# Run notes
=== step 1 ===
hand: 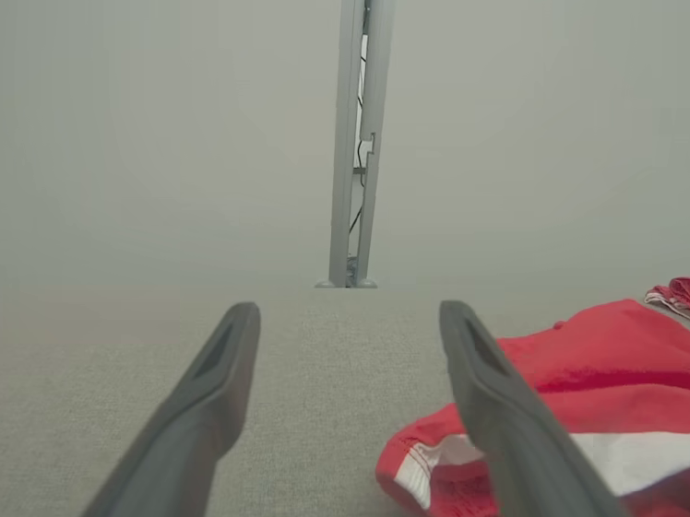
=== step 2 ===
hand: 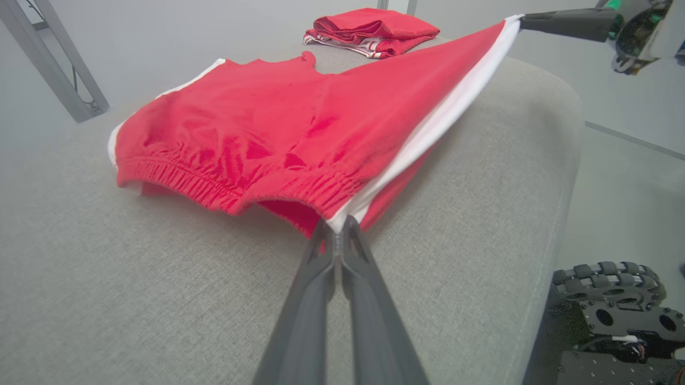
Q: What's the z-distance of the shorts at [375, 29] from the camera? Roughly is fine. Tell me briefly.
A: That's 40 cm.
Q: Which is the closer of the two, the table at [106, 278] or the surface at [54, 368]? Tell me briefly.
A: It looks like the surface at [54, 368] is nearer.
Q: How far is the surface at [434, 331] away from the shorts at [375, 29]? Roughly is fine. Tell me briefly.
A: They're about 42 cm apart.
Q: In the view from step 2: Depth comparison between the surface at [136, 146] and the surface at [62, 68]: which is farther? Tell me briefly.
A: The surface at [62, 68] is deeper.
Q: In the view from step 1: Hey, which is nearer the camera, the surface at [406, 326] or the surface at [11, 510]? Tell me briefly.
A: The surface at [11, 510].
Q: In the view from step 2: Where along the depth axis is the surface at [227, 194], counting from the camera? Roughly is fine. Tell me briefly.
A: Looks like 17 cm.
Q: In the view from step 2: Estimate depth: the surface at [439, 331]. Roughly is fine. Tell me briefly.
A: I'd estimate 15 cm.
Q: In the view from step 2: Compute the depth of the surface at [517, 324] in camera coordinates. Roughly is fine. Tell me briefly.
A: I'd say 16 cm.
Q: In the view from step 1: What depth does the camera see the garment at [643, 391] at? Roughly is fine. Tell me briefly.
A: Close to 23 cm.
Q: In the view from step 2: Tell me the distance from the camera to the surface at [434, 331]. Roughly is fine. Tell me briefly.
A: Its depth is about 16 cm.
